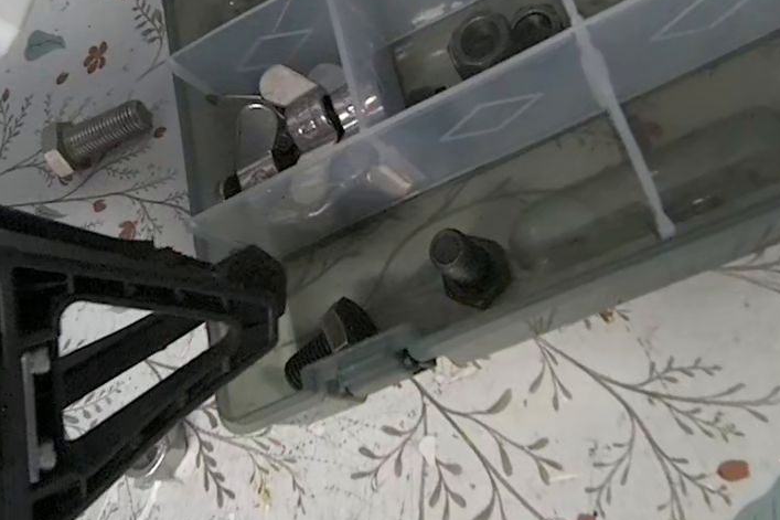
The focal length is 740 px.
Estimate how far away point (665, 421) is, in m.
0.23
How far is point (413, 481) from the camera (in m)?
0.25
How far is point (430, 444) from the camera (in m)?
0.26
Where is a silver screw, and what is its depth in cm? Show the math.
Location: (81, 140)
Edges: (42, 159), (152, 115)
Size in pixels = sqrt((152 - 42)^2 + (159 - 115)^2) = 118 px
Actual size ≈ 5.6 cm
Distance = focal length * actual size / size in pixels = 740 * 5.6 / 118 = 35.1 cm
